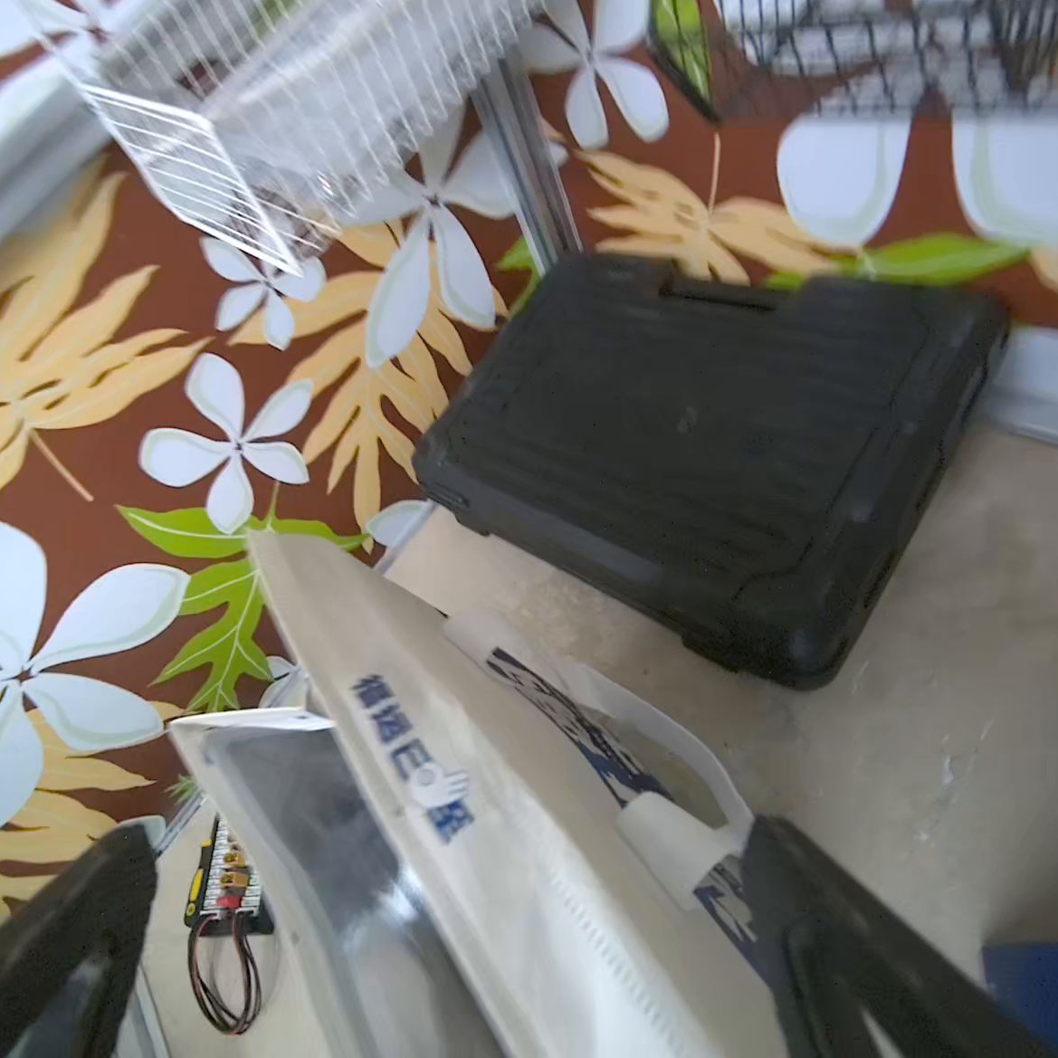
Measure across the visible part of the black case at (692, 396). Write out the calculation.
Real size ≈ 35.1 cm
Opposite edges: (525, 309), (919, 514)
Size in the image = sqrt((919 - 525)^2 + (514 - 309)^2) = 444 px
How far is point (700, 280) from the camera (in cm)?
54.3
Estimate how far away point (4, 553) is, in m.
0.429
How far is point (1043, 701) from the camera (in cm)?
33.6
